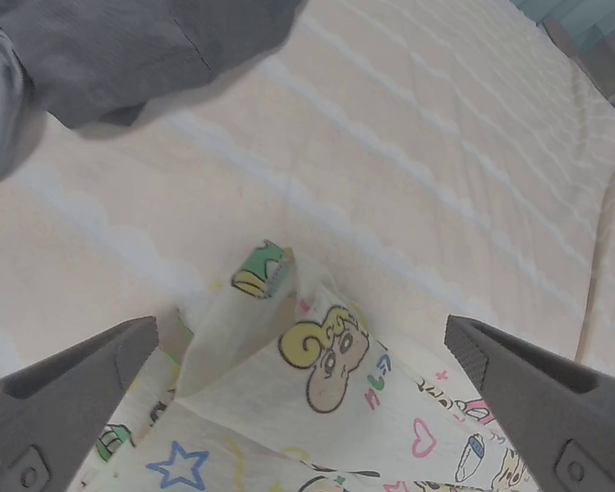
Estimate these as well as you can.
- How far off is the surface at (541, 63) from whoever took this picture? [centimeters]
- 55.2 cm
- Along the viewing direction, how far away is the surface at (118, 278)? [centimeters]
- 13.3 cm
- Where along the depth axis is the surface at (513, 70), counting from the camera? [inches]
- 16.9 in
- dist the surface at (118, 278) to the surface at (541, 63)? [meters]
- 0.904 m
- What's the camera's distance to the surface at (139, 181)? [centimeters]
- 14.4 cm
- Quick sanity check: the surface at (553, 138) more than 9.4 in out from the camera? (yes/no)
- Yes
